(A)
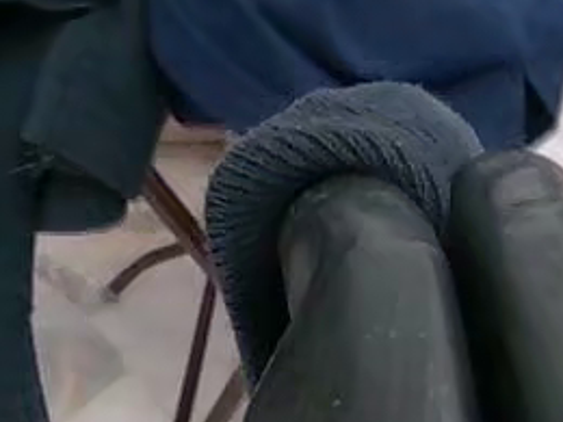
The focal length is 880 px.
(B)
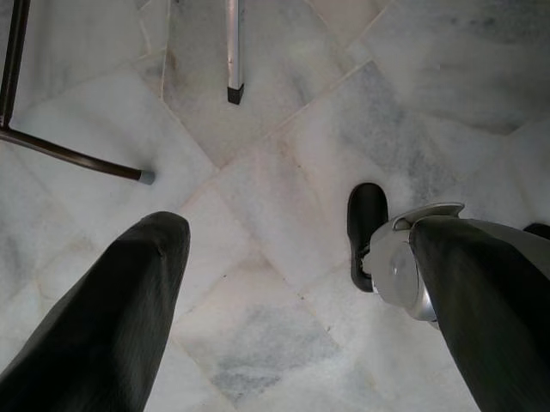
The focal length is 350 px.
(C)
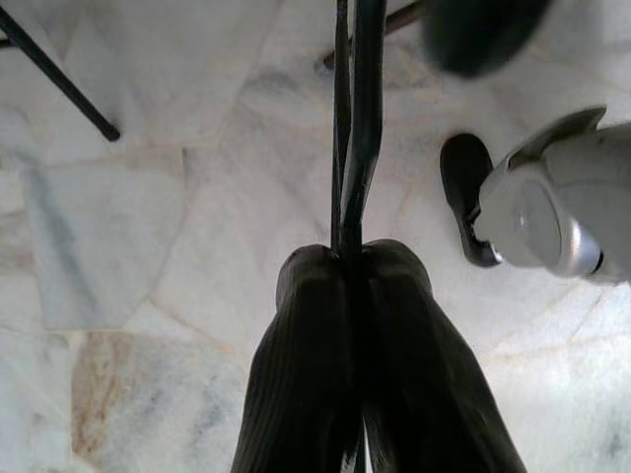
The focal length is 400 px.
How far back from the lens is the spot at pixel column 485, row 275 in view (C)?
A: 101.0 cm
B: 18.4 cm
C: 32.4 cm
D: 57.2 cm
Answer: D
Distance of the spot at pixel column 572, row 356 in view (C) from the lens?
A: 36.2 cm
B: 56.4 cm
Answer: B
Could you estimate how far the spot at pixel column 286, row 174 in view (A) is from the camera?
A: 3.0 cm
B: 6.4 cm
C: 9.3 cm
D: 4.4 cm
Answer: C
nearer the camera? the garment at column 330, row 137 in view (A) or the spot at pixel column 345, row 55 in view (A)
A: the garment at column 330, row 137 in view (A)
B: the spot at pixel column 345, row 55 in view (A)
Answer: A
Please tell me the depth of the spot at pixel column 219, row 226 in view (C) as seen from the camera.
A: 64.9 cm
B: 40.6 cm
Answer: A
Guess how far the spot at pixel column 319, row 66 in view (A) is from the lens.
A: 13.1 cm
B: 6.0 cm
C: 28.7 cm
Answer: C
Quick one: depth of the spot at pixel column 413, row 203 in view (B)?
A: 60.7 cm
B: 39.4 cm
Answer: A
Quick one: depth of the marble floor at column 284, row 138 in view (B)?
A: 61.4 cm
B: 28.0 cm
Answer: A
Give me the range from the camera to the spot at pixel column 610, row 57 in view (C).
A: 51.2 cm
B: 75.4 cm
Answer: A
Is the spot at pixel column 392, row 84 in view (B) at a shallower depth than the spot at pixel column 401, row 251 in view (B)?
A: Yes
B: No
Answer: B
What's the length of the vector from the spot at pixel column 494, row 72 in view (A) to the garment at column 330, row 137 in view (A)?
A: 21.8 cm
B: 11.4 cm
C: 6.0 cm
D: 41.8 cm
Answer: A
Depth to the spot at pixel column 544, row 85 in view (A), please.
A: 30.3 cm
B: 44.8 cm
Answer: A
